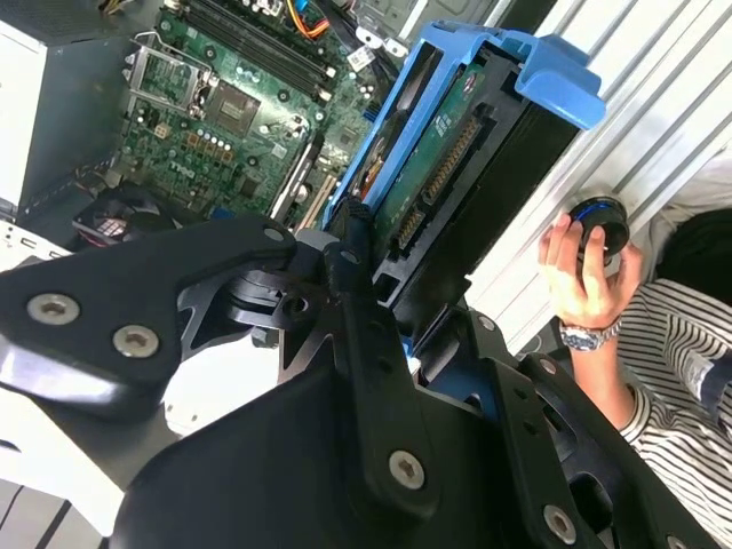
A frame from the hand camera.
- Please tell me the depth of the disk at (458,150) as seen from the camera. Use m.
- 0.113 m
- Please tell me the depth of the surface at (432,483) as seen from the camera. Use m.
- 0.064 m
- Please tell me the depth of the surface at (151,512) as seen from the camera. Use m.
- 0.052 m
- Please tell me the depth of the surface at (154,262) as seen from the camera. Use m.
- 0.083 m
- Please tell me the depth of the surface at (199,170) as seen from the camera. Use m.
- 0.476 m
